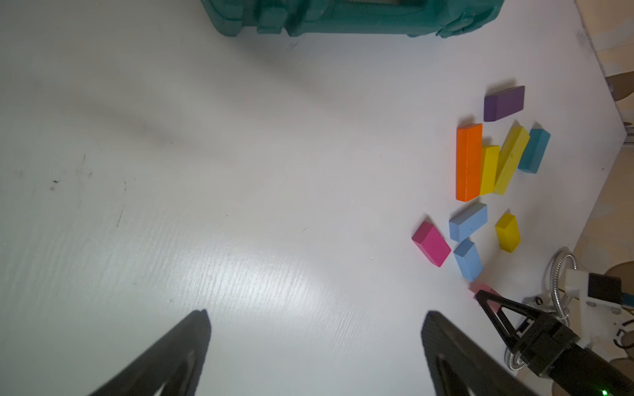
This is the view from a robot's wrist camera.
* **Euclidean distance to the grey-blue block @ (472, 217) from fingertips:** 299 millimetres
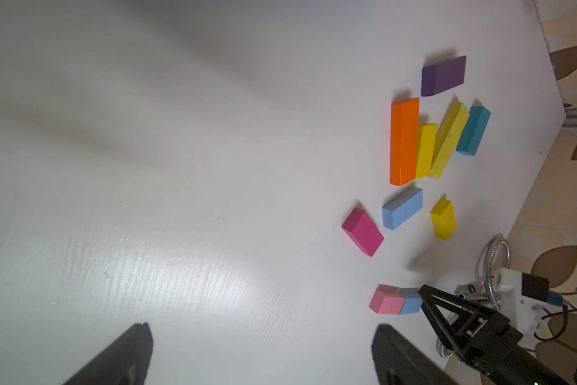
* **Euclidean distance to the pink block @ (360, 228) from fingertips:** 204 millimetres
